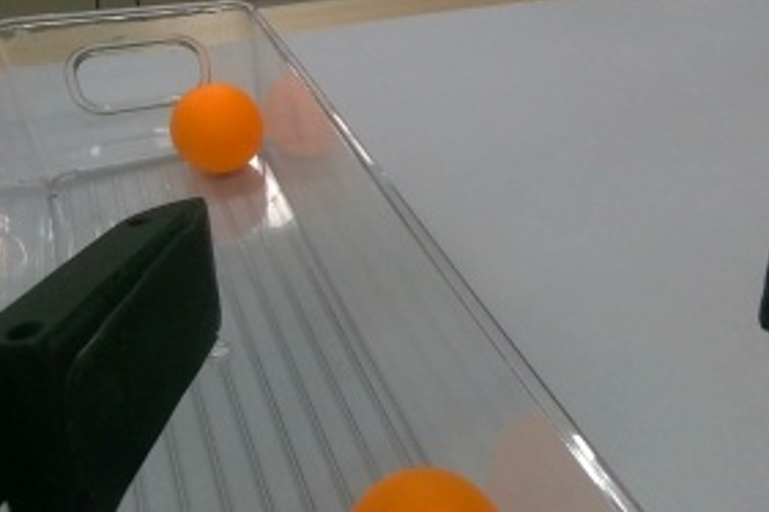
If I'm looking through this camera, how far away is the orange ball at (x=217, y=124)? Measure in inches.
~10.0in
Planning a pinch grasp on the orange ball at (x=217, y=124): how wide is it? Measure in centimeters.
~3.7cm
